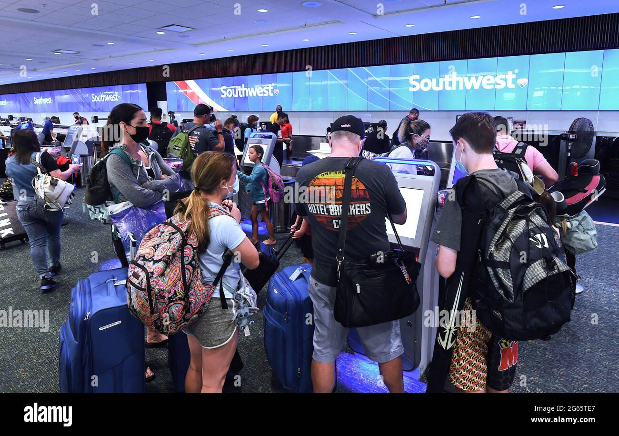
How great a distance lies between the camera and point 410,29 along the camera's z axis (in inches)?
346

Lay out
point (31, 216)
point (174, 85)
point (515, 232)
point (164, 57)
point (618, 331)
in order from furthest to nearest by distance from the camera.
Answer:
point (174, 85)
point (164, 57)
point (31, 216)
point (618, 331)
point (515, 232)

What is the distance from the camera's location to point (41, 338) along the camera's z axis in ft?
10.1

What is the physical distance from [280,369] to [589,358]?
202cm

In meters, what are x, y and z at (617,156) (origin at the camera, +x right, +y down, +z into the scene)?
(5.71, -1.15, 7.88)

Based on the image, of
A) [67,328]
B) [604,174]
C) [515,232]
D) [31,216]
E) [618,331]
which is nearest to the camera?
[515,232]

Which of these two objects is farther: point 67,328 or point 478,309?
point 67,328

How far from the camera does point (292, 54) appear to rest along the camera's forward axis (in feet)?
39.0

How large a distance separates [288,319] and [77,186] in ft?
28.9

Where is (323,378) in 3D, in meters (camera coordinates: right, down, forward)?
(0.07, 0.75, 2.00)

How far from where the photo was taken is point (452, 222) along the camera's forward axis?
5.37 feet

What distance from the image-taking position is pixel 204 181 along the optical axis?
180cm

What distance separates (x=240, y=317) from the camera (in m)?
1.93

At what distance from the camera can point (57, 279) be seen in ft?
13.7

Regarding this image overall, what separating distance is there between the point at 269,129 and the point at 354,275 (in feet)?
28.5

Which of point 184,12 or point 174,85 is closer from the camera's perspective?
point 184,12

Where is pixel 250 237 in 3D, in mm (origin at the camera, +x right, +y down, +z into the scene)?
(-763, 253, 5520)

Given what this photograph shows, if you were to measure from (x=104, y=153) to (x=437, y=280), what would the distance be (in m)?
2.22

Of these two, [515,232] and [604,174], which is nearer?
[515,232]

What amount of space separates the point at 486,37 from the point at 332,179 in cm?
849

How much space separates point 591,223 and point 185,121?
39.1 feet

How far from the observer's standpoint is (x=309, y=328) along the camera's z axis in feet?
7.43

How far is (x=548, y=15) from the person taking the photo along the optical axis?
7379 millimetres
